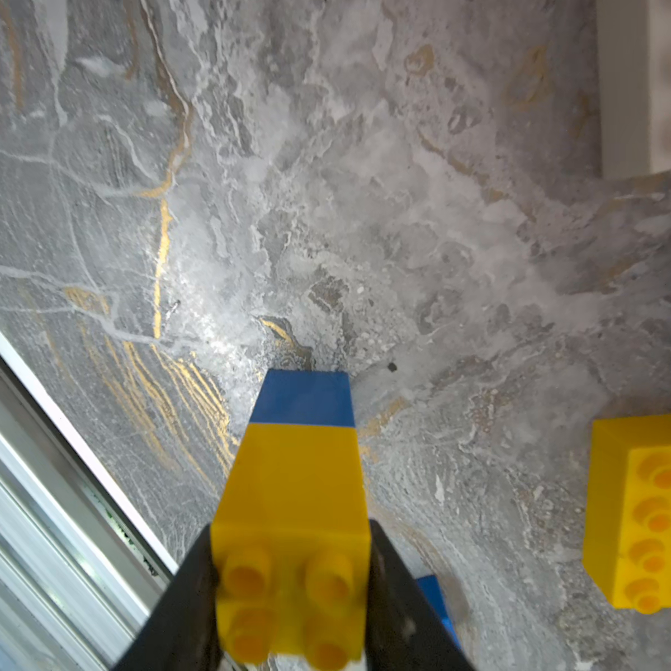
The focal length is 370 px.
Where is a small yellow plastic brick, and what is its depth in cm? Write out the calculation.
Position in the image: (664, 476)
Endpoints: (653, 612), (668, 414)
Size in pixels = sqrt((668 - 653)^2 + (612 - 414)^2) = 199 px
Actual size ≈ 6.9 cm
Depth = focal length * actual size / size in pixels = 370 * 6.9 / 199 = 12.8 cm
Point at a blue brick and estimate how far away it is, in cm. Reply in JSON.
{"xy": [302, 397], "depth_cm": 12.7}
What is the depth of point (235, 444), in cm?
15.7
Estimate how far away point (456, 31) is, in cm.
11.3
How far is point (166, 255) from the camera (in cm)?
13.8
